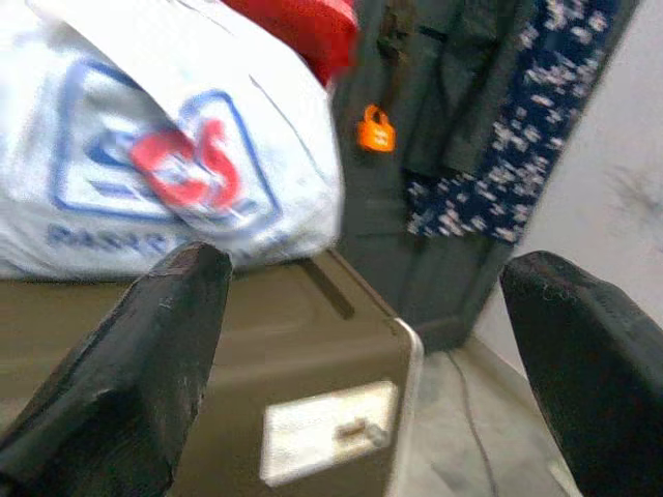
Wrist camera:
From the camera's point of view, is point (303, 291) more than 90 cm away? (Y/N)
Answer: N
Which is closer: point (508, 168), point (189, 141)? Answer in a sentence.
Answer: Point (189, 141) is the nearer one.
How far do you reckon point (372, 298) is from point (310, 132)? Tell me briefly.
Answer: 15.4 cm or so.
